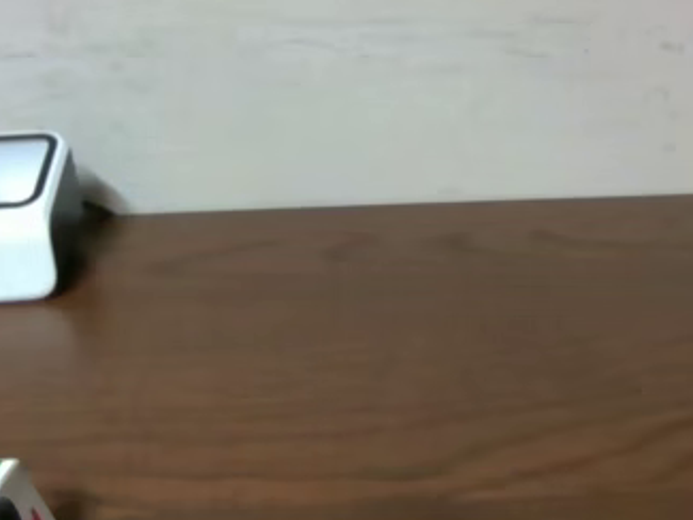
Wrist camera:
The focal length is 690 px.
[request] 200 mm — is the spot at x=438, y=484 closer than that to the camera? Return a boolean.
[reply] false
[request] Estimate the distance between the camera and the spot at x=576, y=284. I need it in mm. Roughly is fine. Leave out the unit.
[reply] 486
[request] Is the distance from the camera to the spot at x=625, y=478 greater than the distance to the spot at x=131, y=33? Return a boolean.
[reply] false
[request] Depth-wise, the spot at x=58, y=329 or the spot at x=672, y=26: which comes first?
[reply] spot at x=58, y=329
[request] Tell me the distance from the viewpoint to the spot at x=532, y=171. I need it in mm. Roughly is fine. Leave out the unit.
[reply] 615
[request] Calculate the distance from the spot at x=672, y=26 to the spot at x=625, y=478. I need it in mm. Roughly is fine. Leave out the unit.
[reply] 401
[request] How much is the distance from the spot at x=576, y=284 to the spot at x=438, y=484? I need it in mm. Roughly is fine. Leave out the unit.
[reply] 223
